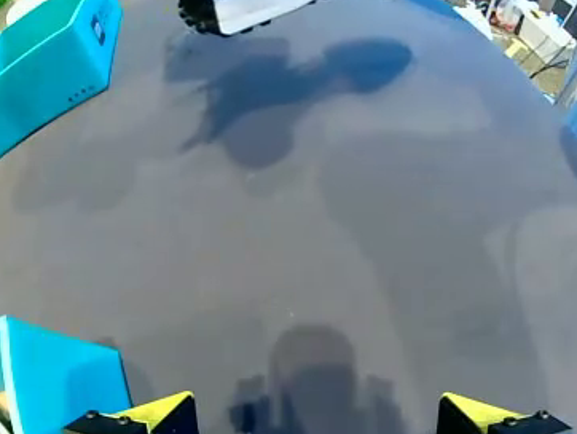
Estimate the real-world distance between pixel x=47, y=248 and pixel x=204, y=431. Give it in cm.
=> 28.8 centimeters
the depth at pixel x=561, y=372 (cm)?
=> 21.9 centimeters
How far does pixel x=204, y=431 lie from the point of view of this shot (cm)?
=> 23.3 centimeters
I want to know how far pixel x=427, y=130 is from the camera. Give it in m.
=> 0.362 meters
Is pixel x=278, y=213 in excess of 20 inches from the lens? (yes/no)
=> no
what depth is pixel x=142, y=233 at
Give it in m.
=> 0.328 meters
